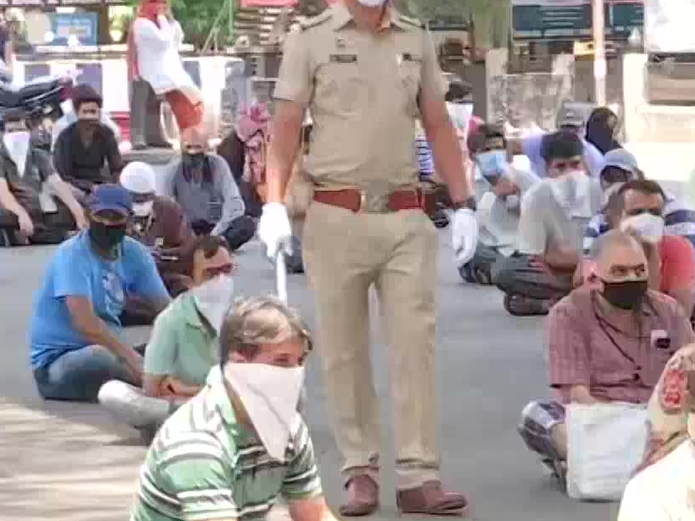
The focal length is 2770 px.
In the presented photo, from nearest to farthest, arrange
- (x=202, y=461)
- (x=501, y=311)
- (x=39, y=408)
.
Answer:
(x=202, y=461), (x=39, y=408), (x=501, y=311)

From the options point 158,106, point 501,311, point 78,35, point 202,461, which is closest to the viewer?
point 202,461

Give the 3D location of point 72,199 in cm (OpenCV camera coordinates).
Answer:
(-199, -44, 2006)

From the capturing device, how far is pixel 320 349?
913 centimetres

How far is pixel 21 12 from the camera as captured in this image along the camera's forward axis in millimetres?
41303

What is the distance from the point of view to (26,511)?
375 inches

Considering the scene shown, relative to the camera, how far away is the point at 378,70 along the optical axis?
8.81m

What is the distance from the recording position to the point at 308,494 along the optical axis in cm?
693

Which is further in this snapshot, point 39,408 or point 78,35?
point 78,35

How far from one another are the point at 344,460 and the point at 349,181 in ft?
3.65

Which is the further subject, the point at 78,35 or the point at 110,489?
the point at 78,35

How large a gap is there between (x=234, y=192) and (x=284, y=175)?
10146 mm

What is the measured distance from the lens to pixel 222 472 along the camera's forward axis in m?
6.64

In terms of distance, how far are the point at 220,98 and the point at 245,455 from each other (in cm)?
2854

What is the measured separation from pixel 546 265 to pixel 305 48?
22.8 ft

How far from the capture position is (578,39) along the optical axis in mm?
40983

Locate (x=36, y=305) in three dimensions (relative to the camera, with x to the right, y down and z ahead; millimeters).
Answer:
(-1379, 199, 12290)

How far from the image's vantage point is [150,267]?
40.6ft

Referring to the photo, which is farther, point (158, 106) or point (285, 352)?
point (158, 106)

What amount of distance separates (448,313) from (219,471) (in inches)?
382

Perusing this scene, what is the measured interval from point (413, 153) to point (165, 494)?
2469 mm

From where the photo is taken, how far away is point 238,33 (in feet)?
147

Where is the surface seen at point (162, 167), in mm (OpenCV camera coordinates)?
(-1870, -939, 28053)
